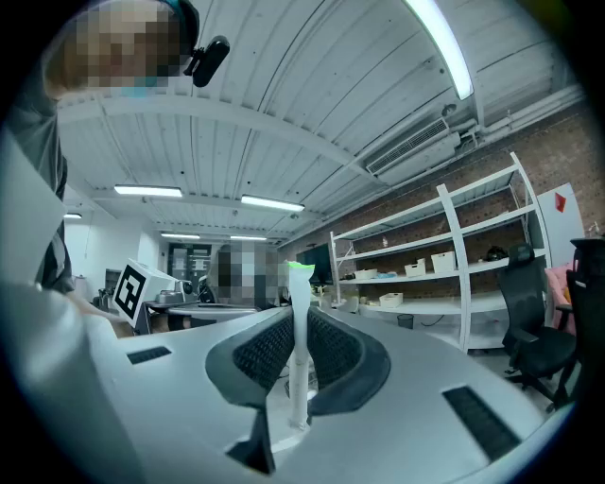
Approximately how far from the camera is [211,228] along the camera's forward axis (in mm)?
4152

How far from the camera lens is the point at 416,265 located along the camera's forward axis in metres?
1.41

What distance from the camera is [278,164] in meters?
2.00

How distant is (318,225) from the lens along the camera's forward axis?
408.1cm

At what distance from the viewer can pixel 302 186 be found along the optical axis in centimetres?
264.9

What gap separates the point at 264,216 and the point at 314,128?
2.85 meters

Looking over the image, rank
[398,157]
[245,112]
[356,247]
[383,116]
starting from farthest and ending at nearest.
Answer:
1. [356,247]
2. [398,157]
3. [383,116]
4. [245,112]

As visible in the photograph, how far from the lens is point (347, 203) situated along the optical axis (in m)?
3.41

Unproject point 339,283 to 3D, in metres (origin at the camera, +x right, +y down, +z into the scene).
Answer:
(0.663, 0.797, 2.487)

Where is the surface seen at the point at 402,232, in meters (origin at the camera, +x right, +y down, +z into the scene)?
(1.674, -0.122, 2.136)

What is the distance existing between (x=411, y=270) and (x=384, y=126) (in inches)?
71.90

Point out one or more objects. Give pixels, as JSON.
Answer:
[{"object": "white paper-wrapped straw", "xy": [298, 350]}]

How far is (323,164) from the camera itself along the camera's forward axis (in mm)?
2080

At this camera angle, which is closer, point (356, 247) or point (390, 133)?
point (390, 133)

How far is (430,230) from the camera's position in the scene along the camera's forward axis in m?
1.73

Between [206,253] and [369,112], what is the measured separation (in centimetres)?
628.3

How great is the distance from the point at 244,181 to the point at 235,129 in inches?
40.60

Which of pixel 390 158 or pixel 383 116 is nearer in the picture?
pixel 383 116
